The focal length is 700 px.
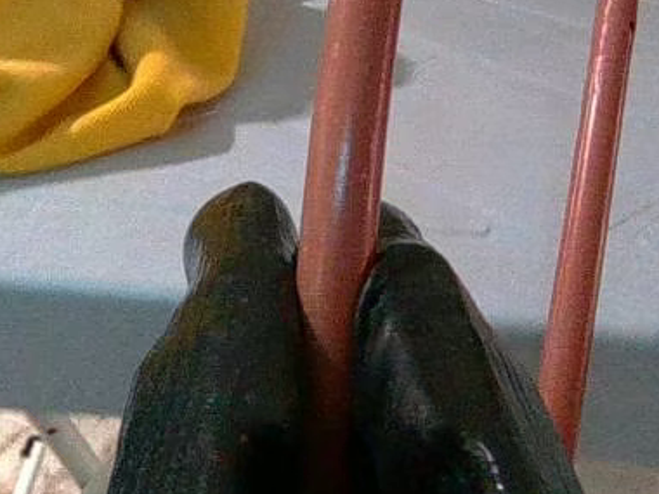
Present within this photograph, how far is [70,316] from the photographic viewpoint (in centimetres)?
13.3

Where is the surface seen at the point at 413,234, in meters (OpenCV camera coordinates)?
(0.010, -0.001, 0.085)

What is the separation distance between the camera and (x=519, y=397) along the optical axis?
65 millimetres

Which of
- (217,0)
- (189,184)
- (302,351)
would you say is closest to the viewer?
(302,351)

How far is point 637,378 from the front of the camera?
0.489ft

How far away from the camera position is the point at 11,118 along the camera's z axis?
0.151 m

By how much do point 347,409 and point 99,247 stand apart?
84 mm

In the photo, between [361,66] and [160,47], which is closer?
[361,66]

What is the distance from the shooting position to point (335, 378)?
0.236 feet

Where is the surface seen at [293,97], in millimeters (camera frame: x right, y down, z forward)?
(-11, -45, 212)

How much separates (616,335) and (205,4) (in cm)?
13.3

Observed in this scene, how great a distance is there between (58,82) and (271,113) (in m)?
0.064

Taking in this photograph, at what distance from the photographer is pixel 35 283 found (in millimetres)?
130

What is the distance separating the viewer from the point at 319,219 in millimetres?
75

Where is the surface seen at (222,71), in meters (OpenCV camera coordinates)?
(-0.030, -0.048, 0.191)

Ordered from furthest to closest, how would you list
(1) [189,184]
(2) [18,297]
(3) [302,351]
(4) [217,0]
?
(4) [217,0]
(1) [189,184]
(2) [18,297]
(3) [302,351]

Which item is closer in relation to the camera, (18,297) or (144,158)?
(18,297)

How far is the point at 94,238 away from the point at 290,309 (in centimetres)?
8.4

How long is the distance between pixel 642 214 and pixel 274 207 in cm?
13.0

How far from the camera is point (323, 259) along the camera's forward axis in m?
0.074

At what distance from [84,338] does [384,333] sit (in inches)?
3.41

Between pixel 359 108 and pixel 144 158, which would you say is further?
pixel 144 158

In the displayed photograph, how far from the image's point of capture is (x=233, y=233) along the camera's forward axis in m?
0.080
